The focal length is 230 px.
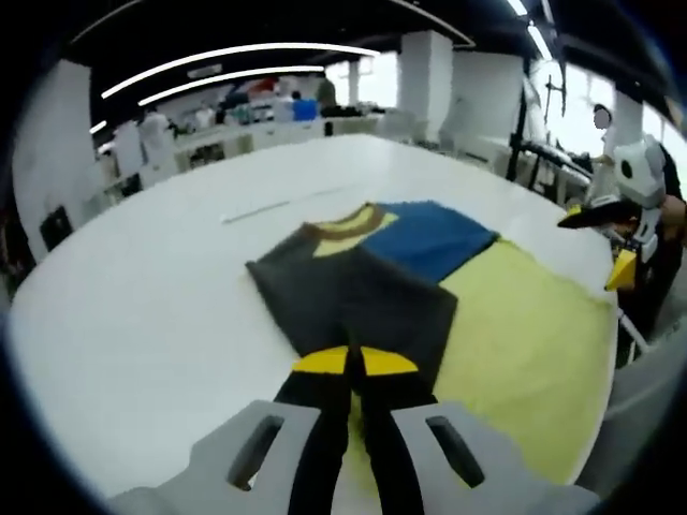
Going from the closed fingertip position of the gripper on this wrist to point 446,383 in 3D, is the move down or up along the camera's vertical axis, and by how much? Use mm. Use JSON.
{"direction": "down", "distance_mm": 52}

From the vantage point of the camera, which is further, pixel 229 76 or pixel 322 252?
pixel 229 76

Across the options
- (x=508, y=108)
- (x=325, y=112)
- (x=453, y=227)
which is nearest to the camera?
(x=453, y=227)

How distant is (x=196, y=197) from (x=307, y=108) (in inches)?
89.09

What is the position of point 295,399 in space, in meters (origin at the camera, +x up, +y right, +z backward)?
(-0.053, -0.020, -0.067)

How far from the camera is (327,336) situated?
0.18 metres

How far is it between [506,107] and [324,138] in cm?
424.8

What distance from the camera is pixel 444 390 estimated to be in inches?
5.51

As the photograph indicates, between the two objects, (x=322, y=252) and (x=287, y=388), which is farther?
(x=322, y=252)

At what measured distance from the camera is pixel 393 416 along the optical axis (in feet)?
0.19

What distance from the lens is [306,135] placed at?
7.003ft

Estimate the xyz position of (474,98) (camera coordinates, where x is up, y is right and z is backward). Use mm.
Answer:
(3114, 2487, -3345)

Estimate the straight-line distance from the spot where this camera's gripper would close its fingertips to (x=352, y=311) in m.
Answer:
0.07

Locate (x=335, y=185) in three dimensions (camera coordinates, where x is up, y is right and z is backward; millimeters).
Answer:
(140, -36, -466)

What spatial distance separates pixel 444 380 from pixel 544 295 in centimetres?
18.3

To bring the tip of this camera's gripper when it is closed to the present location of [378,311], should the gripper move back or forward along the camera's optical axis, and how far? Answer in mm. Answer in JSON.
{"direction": "forward", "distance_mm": 75}

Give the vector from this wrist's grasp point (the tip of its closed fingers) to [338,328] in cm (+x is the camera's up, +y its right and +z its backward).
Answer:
(-1.4, -0.9, -5.9)

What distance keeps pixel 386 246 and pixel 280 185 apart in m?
0.32

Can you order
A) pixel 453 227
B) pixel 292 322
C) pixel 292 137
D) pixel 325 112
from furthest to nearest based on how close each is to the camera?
1. pixel 325 112
2. pixel 292 137
3. pixel 453 227
4. pixel 292 322

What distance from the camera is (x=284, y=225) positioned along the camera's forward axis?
0.33m

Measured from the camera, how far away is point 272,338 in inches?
7.15

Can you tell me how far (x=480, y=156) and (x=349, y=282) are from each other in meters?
4.90

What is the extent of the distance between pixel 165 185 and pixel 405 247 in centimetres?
85.8

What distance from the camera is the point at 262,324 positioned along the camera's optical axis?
19.3 cm

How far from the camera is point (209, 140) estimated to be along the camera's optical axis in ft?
5.64

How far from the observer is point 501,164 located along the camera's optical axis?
165.4 cm

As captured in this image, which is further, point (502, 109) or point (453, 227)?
point (502, 109)
